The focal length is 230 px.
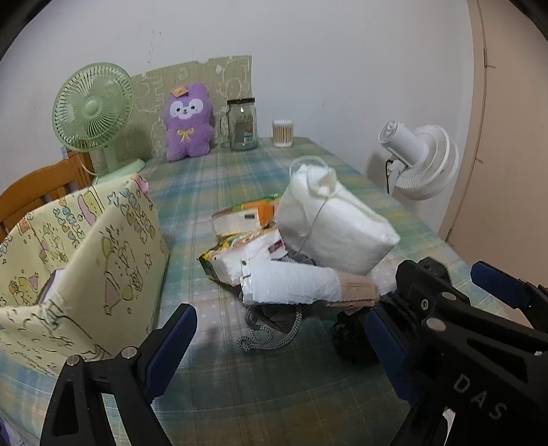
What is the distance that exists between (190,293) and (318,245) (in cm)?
11.9

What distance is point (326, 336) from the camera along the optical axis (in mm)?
145

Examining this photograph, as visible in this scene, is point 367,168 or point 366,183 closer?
point 366,183

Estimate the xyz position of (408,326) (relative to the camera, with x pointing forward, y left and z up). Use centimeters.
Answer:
(11.3, -8.5, -6.3)

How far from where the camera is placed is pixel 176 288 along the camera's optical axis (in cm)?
18.9

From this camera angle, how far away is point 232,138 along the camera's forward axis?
1.803 feet

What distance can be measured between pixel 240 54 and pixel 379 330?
708 millimetres

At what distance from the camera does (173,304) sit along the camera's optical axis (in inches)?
6.81

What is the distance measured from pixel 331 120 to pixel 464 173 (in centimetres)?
79.5

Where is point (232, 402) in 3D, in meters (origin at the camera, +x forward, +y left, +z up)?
(0.106, 0.027, -0.111)

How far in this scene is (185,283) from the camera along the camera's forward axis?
0.636 feet

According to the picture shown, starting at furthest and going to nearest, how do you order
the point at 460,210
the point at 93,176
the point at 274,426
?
the point at 460,210 → the point at 93,176 → the point at 274,426

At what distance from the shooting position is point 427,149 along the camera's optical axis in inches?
22.61

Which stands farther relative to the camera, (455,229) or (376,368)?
(455,229)

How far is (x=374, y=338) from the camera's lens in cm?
8.6

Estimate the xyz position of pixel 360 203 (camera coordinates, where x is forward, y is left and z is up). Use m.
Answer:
(0.149, -0.061, 0.015)

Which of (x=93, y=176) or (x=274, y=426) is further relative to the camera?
(x=93, y=176)

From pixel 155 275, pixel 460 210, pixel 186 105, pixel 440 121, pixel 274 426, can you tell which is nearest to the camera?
pixel 274 426

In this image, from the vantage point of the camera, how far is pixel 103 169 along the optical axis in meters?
0.519

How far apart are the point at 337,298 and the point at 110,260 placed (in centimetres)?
14.2

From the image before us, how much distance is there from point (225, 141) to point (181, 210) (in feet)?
1.345

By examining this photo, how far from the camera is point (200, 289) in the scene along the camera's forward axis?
7.42 inches

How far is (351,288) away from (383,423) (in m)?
0.096
